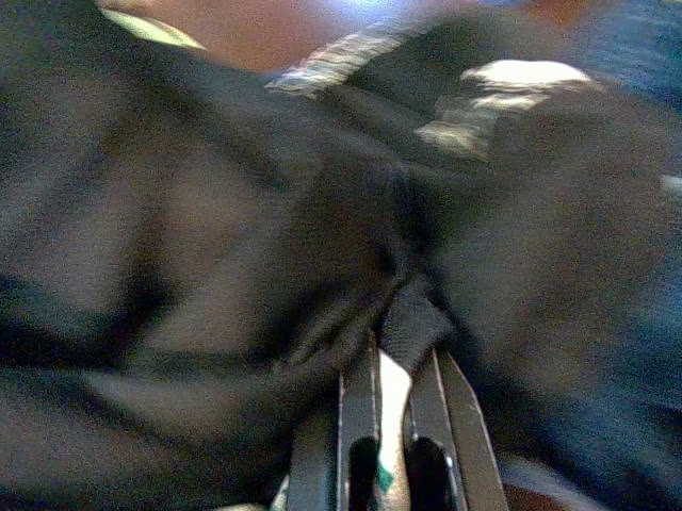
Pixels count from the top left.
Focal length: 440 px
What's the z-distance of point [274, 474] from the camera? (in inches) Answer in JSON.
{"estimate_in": 3.0}
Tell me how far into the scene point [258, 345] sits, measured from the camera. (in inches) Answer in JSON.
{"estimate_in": 3.1}
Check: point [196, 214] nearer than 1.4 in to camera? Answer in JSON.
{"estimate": false}
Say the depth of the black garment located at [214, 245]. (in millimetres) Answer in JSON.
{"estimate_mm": 81}
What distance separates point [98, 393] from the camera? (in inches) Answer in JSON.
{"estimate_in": 2.7}
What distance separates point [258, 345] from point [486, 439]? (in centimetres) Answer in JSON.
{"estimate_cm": 4.2}
